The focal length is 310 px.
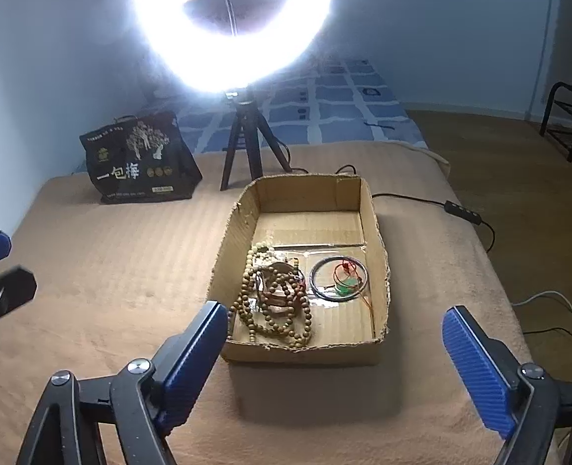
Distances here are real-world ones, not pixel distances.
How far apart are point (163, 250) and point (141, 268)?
1.83 inches

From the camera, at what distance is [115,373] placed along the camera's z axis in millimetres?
304

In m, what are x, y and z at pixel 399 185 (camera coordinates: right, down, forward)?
(0.199, -0.083, 0.509)

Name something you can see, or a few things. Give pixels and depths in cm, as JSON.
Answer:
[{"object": "box", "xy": [370, 218], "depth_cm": 37.7}]

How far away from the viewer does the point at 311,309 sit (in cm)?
33.9

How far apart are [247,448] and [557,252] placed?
1062 mm

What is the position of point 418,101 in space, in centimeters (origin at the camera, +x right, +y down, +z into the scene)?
(77.6, -79.1, 159.1)

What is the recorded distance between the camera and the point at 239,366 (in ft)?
0.996

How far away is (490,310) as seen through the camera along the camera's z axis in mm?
303

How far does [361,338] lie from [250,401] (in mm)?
133

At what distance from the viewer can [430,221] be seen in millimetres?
434

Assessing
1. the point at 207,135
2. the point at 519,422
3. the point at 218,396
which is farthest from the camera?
the point at 207,135

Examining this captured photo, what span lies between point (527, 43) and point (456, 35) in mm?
513

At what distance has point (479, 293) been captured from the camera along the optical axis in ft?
1.060

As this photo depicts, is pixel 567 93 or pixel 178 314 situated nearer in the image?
pixel 178 314

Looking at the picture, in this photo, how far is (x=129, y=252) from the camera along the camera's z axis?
0.459 metres

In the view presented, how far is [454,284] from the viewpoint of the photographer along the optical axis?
1.117ft

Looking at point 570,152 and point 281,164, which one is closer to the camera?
point 281,164
